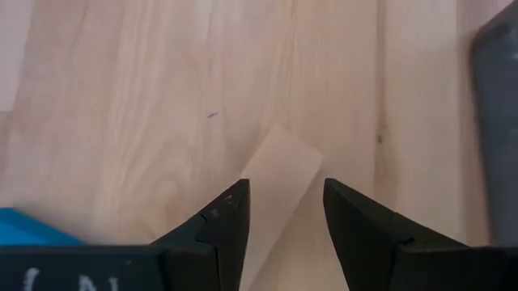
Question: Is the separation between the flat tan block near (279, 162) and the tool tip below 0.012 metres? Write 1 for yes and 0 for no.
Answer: 0

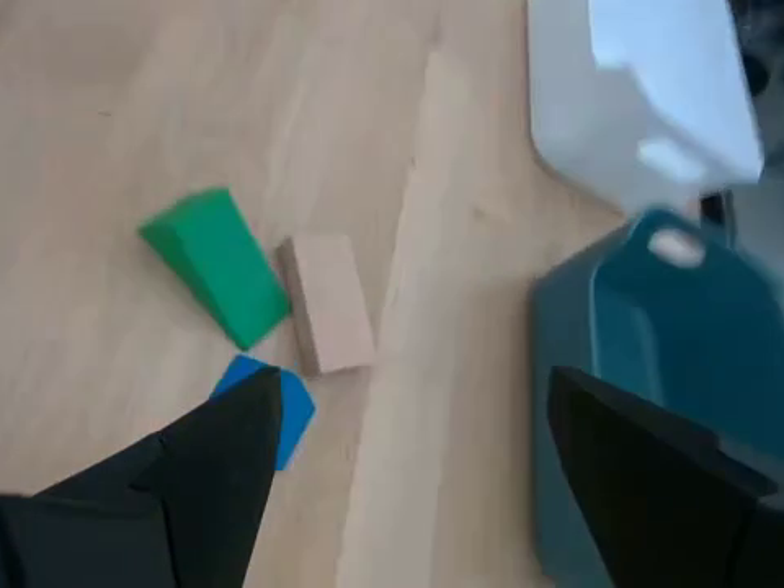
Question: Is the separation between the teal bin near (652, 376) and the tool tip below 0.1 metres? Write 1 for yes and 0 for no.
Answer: 0

